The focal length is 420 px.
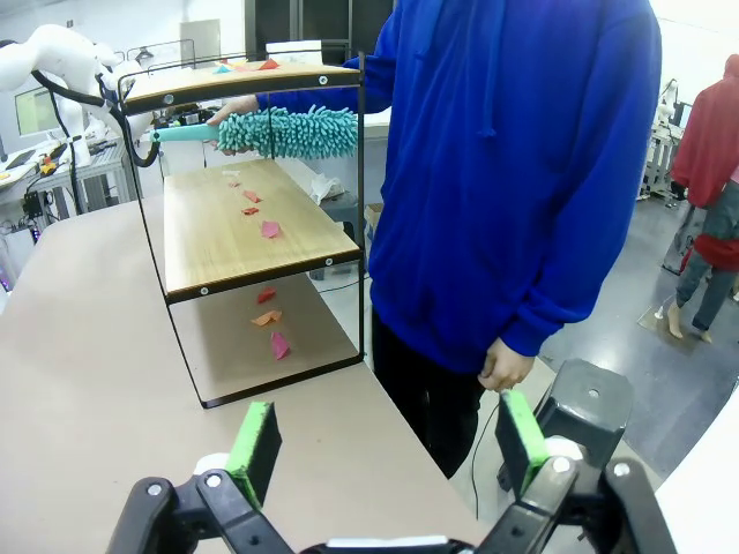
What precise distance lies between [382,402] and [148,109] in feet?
1.259

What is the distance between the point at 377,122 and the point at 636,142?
5.490 ft

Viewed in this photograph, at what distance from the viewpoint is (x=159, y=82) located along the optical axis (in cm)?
31.3

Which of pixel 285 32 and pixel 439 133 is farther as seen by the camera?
pixel 285 32

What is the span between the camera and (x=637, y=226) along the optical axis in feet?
9.970

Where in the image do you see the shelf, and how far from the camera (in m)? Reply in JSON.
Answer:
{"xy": [243, 238], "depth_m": 0.449}

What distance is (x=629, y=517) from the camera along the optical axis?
75 mm

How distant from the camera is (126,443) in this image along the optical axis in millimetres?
390

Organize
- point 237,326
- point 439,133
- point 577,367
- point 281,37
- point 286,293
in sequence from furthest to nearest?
point 281,37 → point 577,367 → point 286,293 → point 237,326 → point 439,133

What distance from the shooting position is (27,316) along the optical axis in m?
0.568

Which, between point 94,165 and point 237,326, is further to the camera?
point 94,165

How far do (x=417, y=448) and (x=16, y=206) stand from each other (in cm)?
271.4

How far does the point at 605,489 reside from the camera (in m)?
0.089

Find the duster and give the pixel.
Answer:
(288, 130)

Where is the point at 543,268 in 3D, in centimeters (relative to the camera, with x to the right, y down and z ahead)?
(21.7, -2.3, 48.9)

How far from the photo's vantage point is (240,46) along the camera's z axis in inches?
216.71

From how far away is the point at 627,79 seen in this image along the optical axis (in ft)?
1.076

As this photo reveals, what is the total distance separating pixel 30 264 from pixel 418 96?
2.926 feet

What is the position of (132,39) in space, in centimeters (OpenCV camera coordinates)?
(-330.0, -342.6, 436.3)
